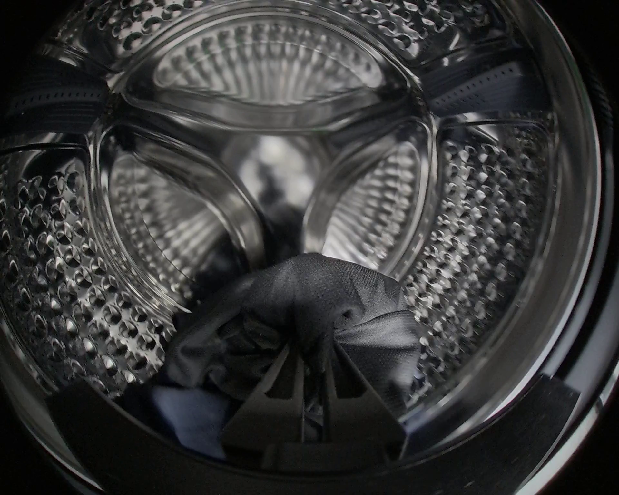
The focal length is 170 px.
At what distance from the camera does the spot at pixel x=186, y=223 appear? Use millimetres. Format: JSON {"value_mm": 171}
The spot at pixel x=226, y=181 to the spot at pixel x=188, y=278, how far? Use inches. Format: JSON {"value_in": 6.3}
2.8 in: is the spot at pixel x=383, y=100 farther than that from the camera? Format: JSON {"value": true}
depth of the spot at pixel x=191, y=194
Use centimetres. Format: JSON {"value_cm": 15.4}
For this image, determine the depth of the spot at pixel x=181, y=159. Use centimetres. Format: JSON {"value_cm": 13.1}
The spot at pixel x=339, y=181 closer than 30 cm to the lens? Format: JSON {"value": true}
